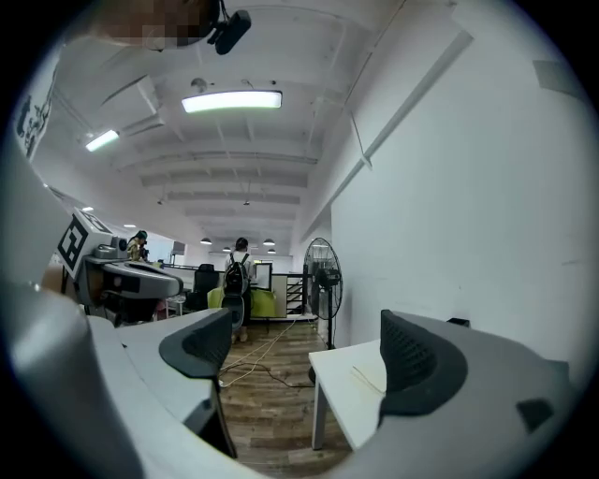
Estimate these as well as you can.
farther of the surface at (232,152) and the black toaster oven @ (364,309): not in the image
person visible: YES
